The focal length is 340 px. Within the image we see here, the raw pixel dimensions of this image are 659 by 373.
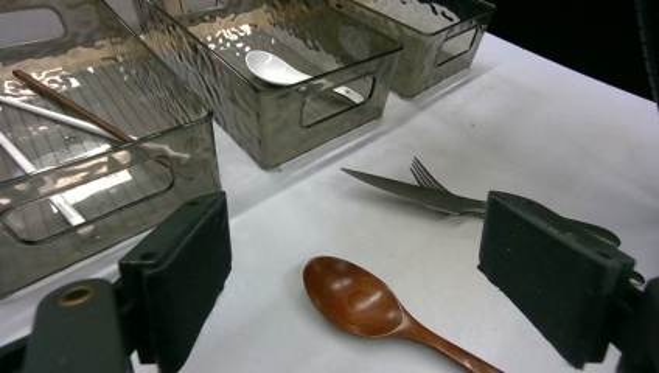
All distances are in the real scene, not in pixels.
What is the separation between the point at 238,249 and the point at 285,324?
0.203 ft

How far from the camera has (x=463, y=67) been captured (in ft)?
1.462

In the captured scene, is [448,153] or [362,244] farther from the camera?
[448,153]

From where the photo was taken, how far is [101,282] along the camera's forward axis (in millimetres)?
64

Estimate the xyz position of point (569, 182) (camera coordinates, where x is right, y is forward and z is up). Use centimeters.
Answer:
(22.9, 31.8, 0.4)

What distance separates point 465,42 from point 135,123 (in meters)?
0.372

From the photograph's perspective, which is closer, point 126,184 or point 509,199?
point 509,199

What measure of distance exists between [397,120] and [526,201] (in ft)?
0.926

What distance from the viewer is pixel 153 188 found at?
25.6cm

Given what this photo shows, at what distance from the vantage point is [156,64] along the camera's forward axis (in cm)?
25.8

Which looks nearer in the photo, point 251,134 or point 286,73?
point 251,134

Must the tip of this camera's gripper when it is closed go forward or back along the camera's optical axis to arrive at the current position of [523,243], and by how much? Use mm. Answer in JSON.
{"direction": "back", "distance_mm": 33}

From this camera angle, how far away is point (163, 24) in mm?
312

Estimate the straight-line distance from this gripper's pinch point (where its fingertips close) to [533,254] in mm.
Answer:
53

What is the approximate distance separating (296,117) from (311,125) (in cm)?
2.3

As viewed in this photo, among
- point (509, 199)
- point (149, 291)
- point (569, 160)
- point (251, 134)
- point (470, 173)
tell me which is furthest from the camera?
point (569, 160)

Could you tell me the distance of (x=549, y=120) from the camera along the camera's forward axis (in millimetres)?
389

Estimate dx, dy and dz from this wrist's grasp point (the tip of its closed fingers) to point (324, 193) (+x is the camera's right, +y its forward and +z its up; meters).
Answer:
(-0.014, 0.163, 0.002)

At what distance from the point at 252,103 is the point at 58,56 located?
0.838ft

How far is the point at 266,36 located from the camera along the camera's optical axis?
45.1 cm

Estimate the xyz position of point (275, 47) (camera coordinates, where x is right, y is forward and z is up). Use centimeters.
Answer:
(-6.9, 43.4, 18.0)

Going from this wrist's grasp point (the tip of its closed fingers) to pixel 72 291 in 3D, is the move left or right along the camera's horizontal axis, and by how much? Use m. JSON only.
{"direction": "left", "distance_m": 0.057}

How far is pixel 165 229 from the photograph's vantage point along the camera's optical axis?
3.00 inches

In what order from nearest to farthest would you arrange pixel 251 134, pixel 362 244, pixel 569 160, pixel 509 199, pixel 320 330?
pixel 509 199 < pixel 320 330 < pixel 362 244 < pixel 251 134 < pixel 569 160

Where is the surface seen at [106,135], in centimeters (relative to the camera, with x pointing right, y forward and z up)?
(-19.0, 28.6, 4.4)

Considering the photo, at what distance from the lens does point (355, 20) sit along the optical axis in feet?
1.089

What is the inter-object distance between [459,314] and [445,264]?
36 mm
